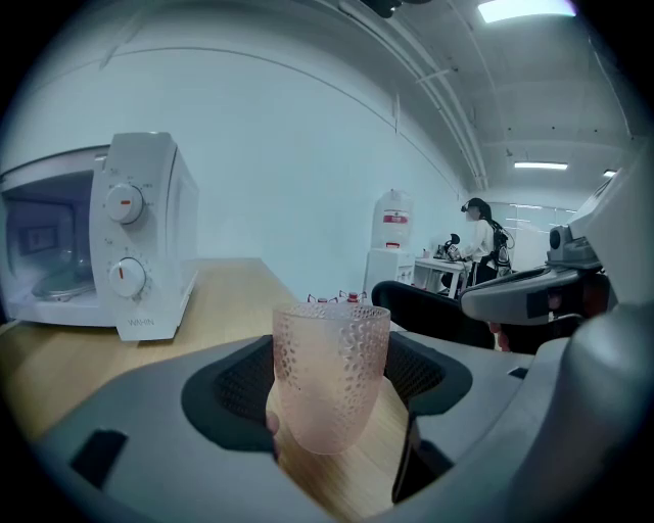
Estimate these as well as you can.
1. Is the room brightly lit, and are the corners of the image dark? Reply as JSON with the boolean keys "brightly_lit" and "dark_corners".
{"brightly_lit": true, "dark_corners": true}
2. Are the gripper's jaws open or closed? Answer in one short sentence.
The gripper's jaws are open, with one on each side of the cup.
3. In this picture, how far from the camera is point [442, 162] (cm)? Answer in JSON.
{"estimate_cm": 204.2}
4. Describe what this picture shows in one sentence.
A wide-angle view from a gripper shows a translucent pink textured cup between its jaws, with a white microwave with its door open on a wooden surface to the left, and a water dispenser and a person in the background.
